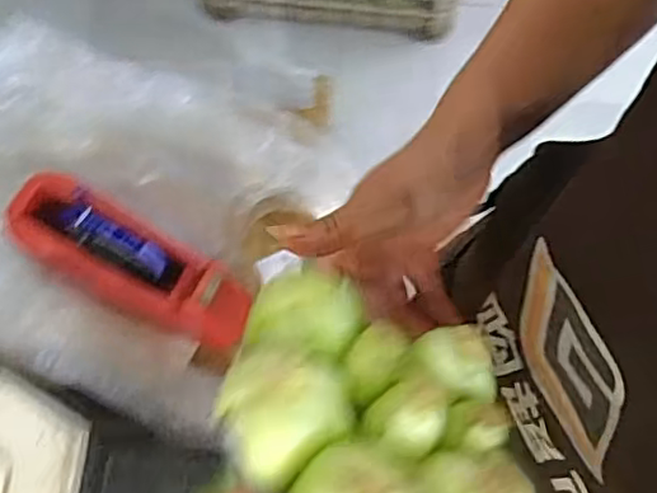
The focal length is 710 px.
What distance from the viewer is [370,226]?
36.1cm

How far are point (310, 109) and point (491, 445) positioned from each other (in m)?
0.52

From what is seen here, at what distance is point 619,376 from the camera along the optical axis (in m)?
0.31

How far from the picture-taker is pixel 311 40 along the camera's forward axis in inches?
67.56

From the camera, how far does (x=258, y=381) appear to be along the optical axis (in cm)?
23.7

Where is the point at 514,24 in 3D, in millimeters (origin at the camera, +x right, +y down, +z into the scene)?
(100, -120, 373)

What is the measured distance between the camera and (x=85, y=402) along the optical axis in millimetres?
599

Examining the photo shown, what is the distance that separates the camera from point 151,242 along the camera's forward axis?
0.58 metres

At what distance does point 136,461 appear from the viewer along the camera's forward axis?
0.52 m

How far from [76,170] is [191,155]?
112mm

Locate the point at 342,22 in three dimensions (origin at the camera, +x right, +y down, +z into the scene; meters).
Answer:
(0.034, -0.530, 1.626)

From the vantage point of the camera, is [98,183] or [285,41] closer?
[98,183]

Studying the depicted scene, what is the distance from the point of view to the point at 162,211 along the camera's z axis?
0.68 meters

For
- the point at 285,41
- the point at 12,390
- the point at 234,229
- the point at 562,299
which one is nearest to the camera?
the point at 562,299

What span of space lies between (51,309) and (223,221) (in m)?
0.17

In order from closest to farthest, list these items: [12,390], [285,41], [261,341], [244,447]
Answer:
1. [244,447]
2. [261,341]
3. [12,390]
4. [285,41]

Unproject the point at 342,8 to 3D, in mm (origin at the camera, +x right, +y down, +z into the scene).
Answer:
(33, -546, 1575)

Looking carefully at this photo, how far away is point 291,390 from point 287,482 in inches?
1.06

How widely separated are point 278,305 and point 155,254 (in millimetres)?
333

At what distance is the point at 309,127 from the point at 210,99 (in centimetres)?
10.2

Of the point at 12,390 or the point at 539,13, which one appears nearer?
the point at 539,13

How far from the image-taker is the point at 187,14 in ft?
5.33

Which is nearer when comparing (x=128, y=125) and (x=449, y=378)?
(x=449, y=378)
